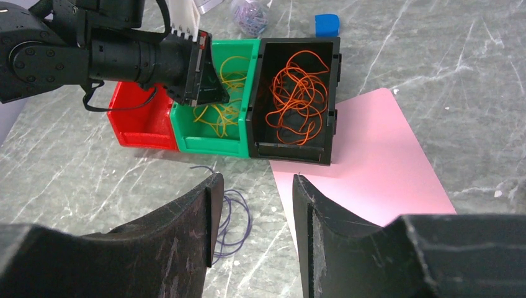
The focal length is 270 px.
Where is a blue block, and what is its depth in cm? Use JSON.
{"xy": [327, 23], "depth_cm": 47.1}
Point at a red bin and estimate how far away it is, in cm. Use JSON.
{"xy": [142, 135], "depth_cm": 44.7}
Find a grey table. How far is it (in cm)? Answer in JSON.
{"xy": [93, 174], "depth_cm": 50.1}
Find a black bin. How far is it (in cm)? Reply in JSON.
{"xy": [291, 151], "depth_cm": 38.5}
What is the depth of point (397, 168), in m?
0.387
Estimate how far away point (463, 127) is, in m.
0.386
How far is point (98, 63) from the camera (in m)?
0.268
